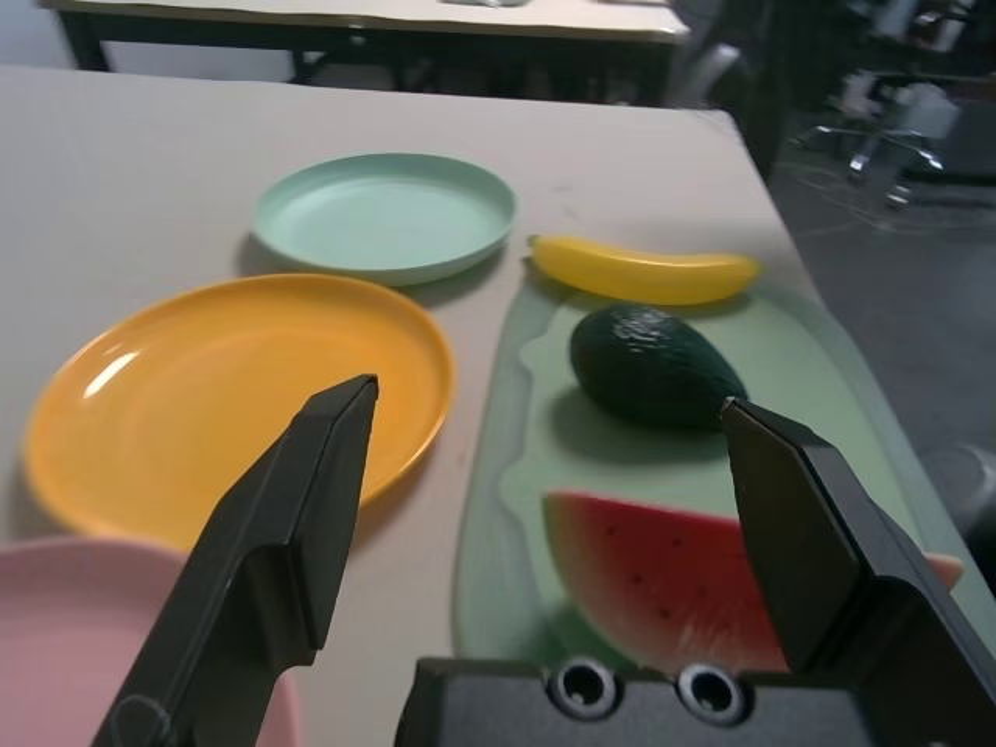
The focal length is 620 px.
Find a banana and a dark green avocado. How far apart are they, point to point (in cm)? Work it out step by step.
Banana: pixel (610, 271), depth ≈ 38.5 cm
Dark green avocado: pixel (648, 369), depth ≈ 28.1 cm
Offset across the image ≈ 6.3 cm
Depth offset = 38.5 − 28.1 = 10.4 cm
Straight-line distance = √(offset across the image² + depth offset²) = √(6.3² + 10.4²) = 12.2 cm
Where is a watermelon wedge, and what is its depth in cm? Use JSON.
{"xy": [659, 576], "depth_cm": 19.4}
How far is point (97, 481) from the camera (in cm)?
26.8
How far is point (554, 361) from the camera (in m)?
0.349
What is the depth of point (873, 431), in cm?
31.2
